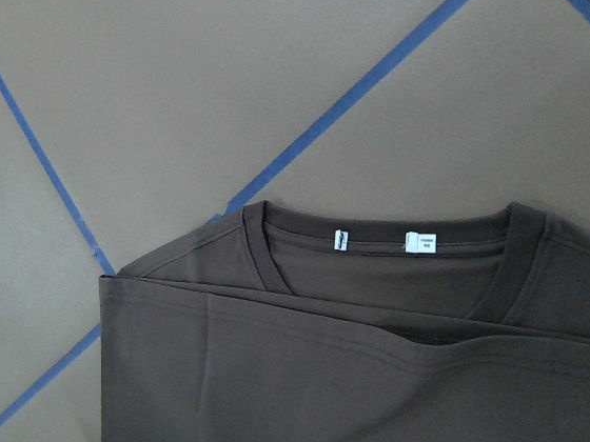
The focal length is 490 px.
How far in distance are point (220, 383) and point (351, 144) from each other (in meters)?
0.209

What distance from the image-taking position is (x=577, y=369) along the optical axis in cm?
27.9

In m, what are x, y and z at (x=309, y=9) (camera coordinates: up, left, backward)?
(0.149, -0.010, -0.343)

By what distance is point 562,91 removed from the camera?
0.279m

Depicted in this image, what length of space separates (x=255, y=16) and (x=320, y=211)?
0.504 feet

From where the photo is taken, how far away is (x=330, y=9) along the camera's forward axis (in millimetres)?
337

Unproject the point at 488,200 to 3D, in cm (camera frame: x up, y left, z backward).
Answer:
(1.2, -11.7, -29.8)

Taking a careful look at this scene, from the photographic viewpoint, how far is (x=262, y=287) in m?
0.364

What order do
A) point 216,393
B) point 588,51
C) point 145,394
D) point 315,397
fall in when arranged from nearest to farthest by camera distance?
1. point 588,51
2. point 315,397
3. point 216,393
4. point 145,394

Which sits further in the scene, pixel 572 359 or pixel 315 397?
pixel 315 397

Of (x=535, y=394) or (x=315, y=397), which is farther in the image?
(x=315, y=397)

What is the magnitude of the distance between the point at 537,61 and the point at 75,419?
481mm

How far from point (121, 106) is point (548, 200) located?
1.109 ft

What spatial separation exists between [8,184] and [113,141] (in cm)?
14.8

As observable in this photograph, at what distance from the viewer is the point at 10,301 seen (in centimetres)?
49.4

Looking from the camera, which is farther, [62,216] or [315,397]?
[62,216]

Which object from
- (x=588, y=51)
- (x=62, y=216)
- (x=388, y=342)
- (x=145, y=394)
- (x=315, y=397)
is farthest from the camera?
(x=62, y=216)

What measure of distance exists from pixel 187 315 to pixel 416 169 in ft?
0.703

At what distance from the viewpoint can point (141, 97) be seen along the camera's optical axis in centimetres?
41.0

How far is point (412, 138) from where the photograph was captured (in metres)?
0.316

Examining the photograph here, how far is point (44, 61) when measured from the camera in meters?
0.460

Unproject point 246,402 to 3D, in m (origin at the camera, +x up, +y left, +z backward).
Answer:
(-0.138, 0.037, -0.369)

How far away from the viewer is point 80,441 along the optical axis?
0.457 m
